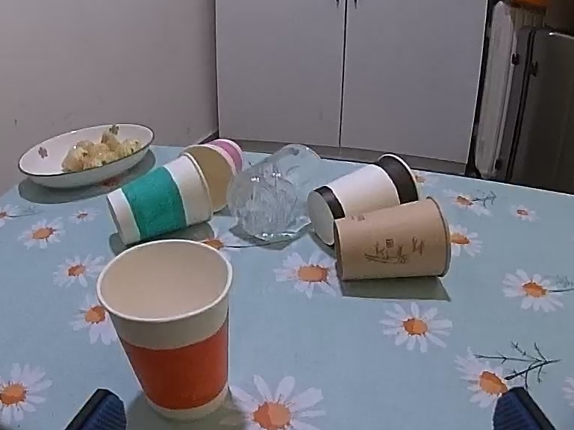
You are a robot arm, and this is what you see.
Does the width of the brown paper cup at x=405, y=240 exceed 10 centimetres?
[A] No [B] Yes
[A] No
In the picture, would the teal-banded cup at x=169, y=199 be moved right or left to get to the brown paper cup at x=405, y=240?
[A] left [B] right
[B] right
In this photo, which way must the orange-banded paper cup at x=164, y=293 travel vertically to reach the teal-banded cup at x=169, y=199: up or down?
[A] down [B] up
[B] up
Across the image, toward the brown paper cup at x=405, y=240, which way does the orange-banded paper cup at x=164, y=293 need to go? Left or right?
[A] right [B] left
[A] right
